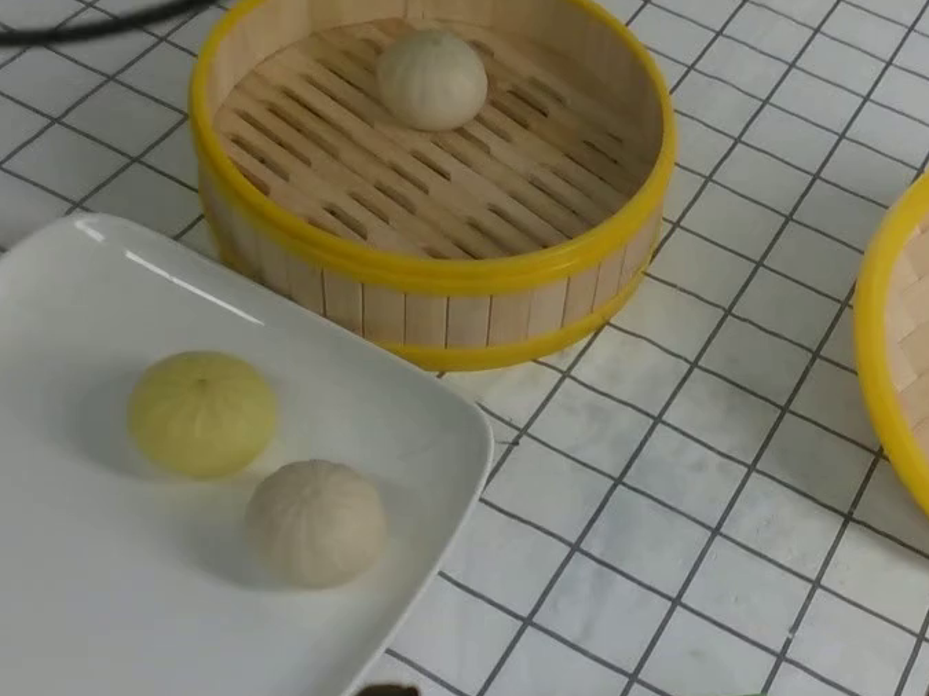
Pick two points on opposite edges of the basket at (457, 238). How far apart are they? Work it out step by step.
Actual span ≈ 22.9 cm
Edge pixels: (210, 34), (651, 255)
Span in pixels = sqrt((651 - 210)^2 + (255 - 34)^2) = 493 px
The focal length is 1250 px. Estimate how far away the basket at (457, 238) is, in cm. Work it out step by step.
Distance = focal length * actual span / span in pixels = 1250 * 22.9 / 493 = 58.1 cm
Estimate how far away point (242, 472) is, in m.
0.52
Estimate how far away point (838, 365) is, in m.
0.61
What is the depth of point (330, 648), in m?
0.48
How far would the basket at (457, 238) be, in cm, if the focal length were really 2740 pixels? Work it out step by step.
Distance = focal length * actual span / span in pixels = 2740 * 22.9 / 493 = 127.3 cm
